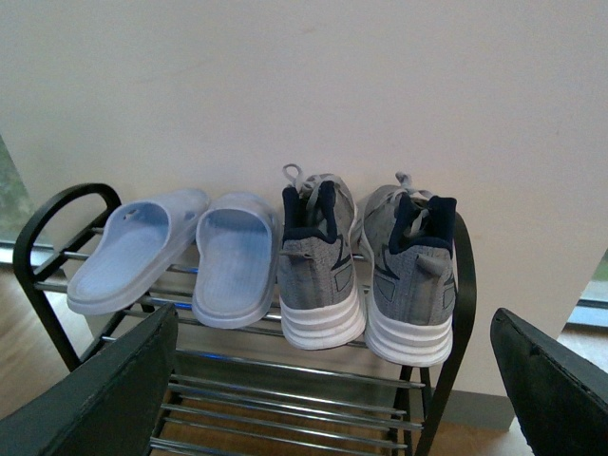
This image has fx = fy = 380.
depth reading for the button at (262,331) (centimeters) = Not in view.
range point (233,204) to the slides at (139,248) (centimeters) = 11.8
